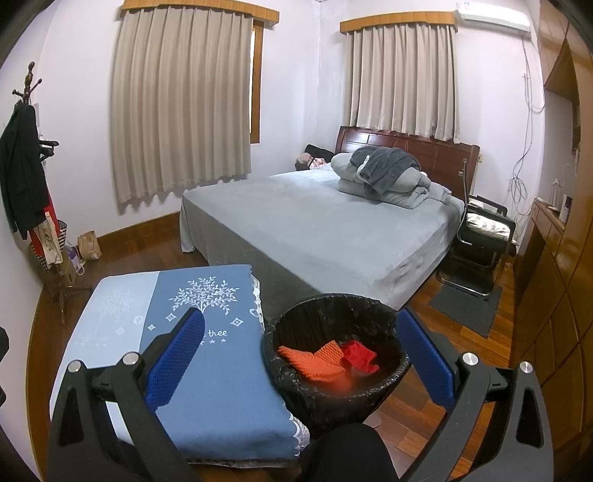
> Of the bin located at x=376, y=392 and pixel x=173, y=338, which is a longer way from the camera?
I'd go with the bin located at x=376, y=392.
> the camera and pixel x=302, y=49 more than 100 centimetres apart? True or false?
True.
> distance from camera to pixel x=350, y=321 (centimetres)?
Somewhere near 63.2 centimetres.
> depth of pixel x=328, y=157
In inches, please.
Around 118.2 inches.
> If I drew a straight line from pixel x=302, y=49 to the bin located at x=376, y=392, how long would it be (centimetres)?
Somewhere around 369.2 centimetres.
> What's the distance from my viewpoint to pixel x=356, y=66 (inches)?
Approximately 90.5 inches.
